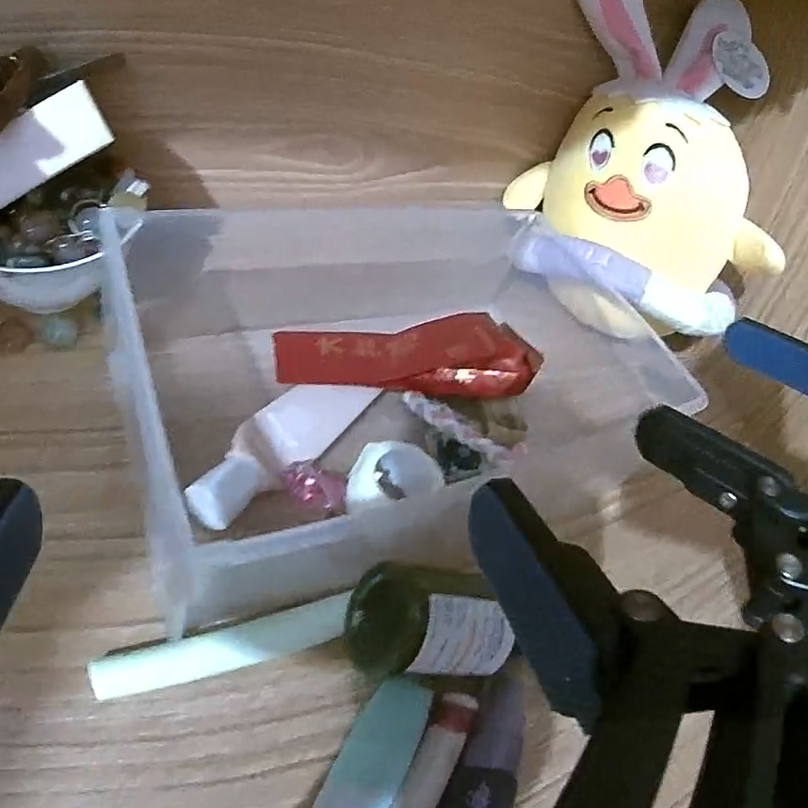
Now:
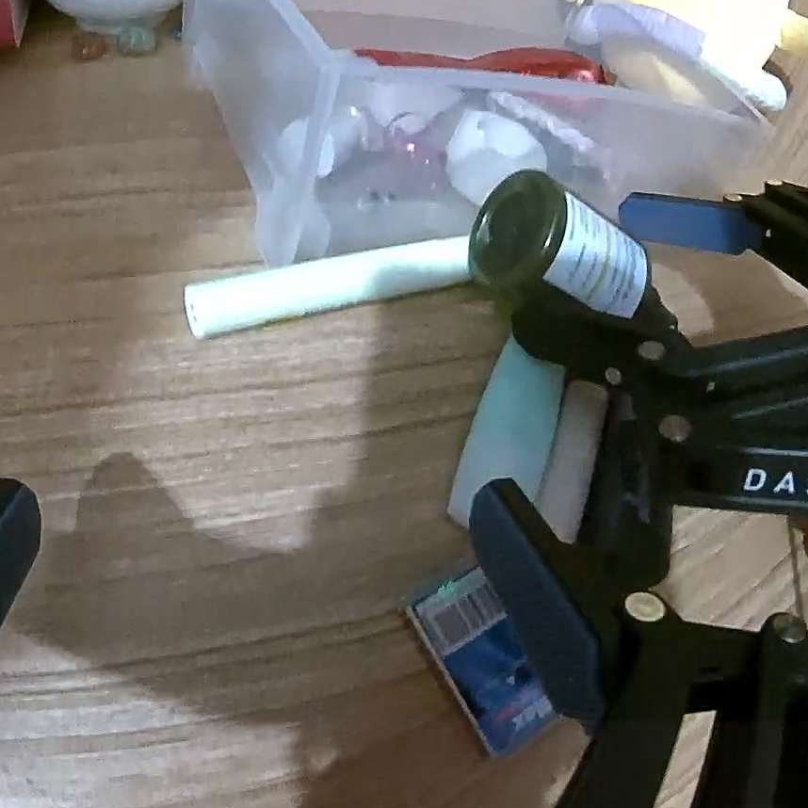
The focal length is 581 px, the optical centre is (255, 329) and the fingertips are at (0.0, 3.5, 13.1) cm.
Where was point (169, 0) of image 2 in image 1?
[88, 293]
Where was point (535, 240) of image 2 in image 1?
[395, 642]
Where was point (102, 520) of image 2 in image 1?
out of view
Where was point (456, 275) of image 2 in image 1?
[336, 633]
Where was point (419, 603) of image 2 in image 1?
out of view
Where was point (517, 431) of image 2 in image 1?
[369, 778]
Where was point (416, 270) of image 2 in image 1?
[298, 635]
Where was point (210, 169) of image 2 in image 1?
[119, 508]
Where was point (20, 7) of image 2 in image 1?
out of view
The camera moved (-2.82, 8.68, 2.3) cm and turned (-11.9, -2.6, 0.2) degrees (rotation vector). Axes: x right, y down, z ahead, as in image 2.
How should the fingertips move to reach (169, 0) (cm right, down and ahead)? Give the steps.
Match in image 1: (88, 293)
Lens distortion: too large to triangulate
Estimated depth ≈ 25.0 cm
Right of the camera ≈ -4.2 cm
Down from the camera ≈ -16.1 cm
Offset = (right, down, depth) − fingertips = (-4.2, -16.1, 25.0) − (0.0, 3.5, 13.1) = (-4.2, -19.6, 11.9) cm
Between the fingers? no
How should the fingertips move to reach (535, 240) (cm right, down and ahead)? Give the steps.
Match in image 1: (395, 642)
Lens distortion: too large to triangulate
Estimated depth ≈ 14.9 cm
Right of the camera ≈ 7.9 cm
Down from the camera ≈ -2.5 cm
Offset = (right, down, depth) − fingertips = (7.9, -2.5, 14.9) − (0.0, 3.5, 13.1) = (7.9, -6.0, 1.8) cm
Between the fingers? no
